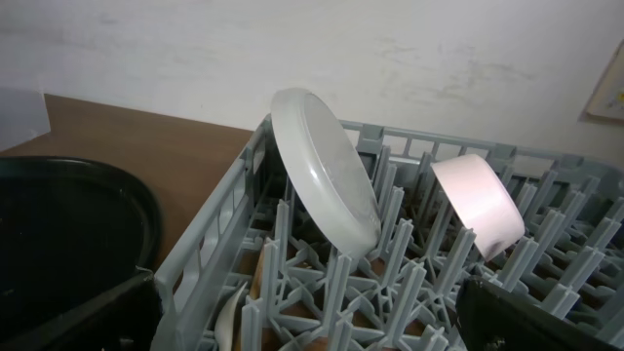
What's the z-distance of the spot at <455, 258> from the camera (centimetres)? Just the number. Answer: 28.0
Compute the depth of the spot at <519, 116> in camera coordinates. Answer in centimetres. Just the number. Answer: 55.5
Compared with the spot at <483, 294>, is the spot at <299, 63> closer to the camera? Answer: no
